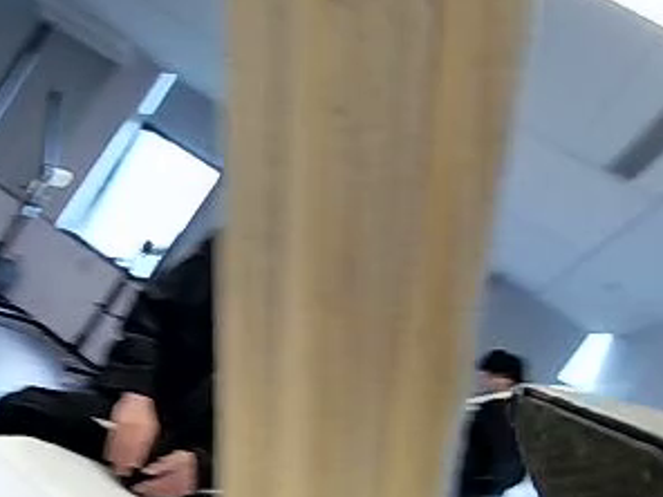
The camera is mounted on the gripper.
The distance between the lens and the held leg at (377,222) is 4.6 in.
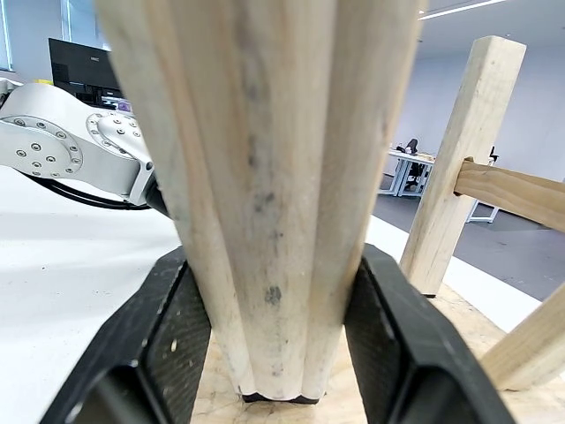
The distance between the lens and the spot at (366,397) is 2.5 in.
